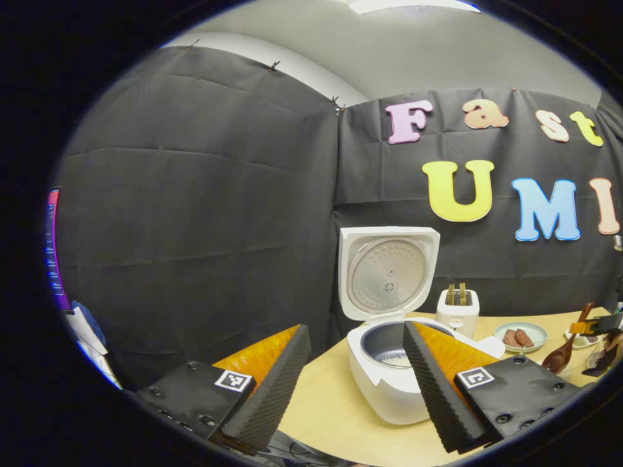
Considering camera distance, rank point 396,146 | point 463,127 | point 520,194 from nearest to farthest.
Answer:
point 520,194 → point 463,127 → point 396,146

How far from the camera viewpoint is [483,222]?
0.68 metres

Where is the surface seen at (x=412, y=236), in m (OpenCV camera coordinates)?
(0.237, 0.008, 0.448)

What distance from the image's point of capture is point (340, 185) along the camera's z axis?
1.27 metres

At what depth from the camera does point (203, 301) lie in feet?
2.22

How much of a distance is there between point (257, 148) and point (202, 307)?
80.0cm

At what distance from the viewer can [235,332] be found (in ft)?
2.47

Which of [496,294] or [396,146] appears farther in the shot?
[396,146]

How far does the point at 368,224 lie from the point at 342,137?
2.489ft

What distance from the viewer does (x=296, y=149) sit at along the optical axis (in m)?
1.06

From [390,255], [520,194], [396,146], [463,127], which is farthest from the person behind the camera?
[396,146]

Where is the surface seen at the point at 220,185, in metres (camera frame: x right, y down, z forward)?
(-0.369, -0.214, 0.757)

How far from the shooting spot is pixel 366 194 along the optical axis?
1127 mm

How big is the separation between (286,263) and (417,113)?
4.010 feet

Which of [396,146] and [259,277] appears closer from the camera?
[259,277]

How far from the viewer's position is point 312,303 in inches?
42.95

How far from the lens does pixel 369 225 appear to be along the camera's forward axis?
43.02 inches

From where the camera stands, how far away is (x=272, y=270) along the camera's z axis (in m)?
0.93

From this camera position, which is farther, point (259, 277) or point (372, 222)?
point (372, 222)

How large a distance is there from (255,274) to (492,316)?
1.08 metres

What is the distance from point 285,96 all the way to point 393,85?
2.41m

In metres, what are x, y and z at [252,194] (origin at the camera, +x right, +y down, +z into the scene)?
(-0.264, -0.191, 0.869)

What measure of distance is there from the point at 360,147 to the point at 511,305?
4.369 ft
